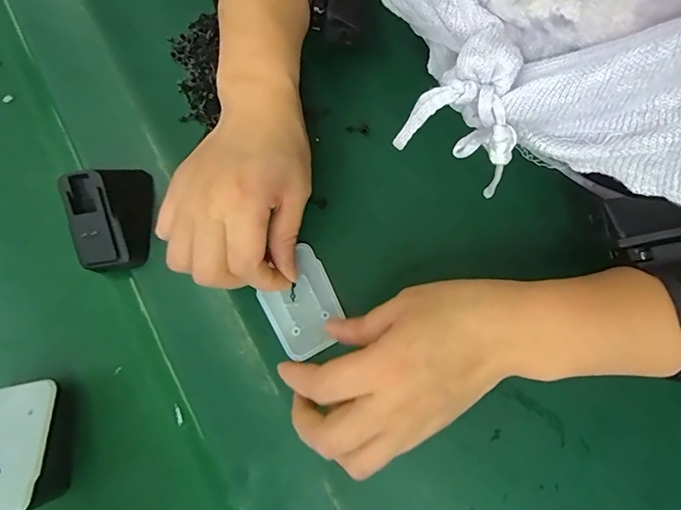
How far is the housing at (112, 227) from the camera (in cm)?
29.1
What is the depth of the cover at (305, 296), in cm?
29.0
